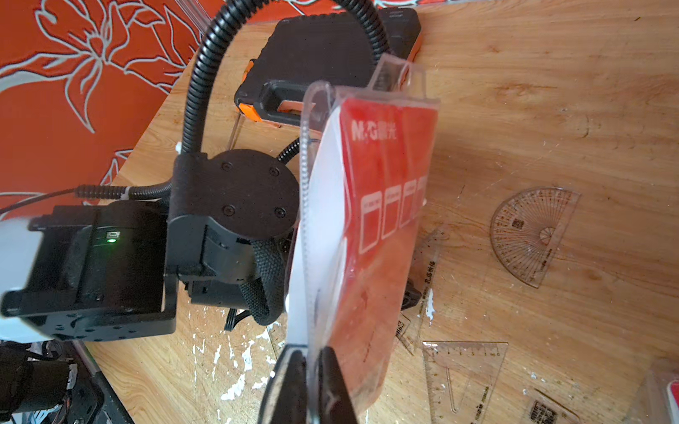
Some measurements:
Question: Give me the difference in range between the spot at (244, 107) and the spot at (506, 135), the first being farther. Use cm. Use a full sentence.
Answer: The additional distance from the camera to the spot at (244, 107), beyond the spot at (506, 135), is 12.0 cm.

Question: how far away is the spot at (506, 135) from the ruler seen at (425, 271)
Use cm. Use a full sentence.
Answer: As the crow flies, the ruler seen at (425, 271) to the spot at (506, 135) is 17.4 cm.

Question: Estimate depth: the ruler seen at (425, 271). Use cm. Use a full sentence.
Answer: The distance between the lens and the ruler seen at (425, 271) is 31.5 cm.

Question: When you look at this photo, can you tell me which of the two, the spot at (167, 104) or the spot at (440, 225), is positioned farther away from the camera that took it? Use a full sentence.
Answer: In this photo, of the spot at (167, 104) and the spot at (440, 225), the more distant one is the spot at (167, 104).

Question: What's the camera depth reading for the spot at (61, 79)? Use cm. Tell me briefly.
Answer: The spot at (61, 79) is at a depth of 54.3 cm.

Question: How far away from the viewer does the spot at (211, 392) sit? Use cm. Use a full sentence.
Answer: From the viewpoint of this photo, the spot at (211, 392) is 34.5 cm away.

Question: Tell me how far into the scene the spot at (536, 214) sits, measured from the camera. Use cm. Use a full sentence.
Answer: The spot at (536, 214) lies at roughly 30.0 cm from the camera.

